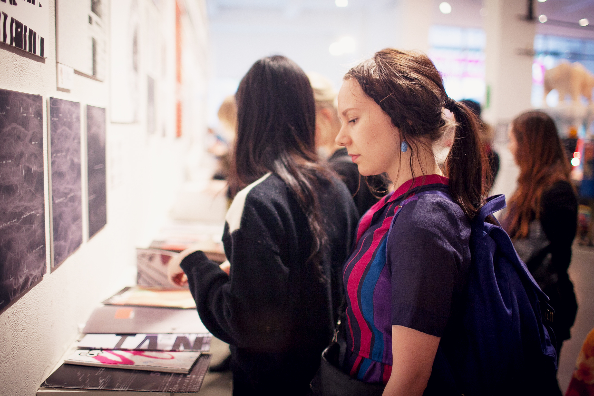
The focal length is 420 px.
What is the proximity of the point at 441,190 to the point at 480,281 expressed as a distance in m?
0.21

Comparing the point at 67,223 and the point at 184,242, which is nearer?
the point at 67,223

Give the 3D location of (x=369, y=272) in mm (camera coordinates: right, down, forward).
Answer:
(159, 163, 915)

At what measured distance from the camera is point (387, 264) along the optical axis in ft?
2.88

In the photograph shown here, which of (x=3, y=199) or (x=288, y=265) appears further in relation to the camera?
(x=288, y=265)

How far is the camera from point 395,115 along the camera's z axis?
942mm

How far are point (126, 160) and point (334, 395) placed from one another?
1.51 m

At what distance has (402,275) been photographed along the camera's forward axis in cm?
80

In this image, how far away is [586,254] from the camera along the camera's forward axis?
133 inches

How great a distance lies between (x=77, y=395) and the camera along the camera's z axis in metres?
1.13

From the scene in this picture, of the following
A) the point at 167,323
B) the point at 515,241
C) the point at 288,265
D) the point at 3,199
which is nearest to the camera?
the point at 3,199

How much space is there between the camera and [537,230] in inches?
79.4

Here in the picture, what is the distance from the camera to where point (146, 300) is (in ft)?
5.28

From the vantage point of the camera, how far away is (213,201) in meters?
3.20

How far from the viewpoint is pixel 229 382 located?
125 cm

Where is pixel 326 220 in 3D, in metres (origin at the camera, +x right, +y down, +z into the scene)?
(0.09, 0.07, 1.26)

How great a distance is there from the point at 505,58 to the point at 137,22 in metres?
5.75

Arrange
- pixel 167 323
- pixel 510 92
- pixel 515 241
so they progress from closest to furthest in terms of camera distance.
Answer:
pixel 167 323, pixel 515 241, pixel 510 92

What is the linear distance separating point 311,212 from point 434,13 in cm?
977

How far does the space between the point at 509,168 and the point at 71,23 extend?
5.82 m

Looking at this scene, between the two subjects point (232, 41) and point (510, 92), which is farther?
point (232, 41)

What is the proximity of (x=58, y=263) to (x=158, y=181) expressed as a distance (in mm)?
1854

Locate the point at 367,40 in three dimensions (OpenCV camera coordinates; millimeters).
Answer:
(1827, -4105, 10869)
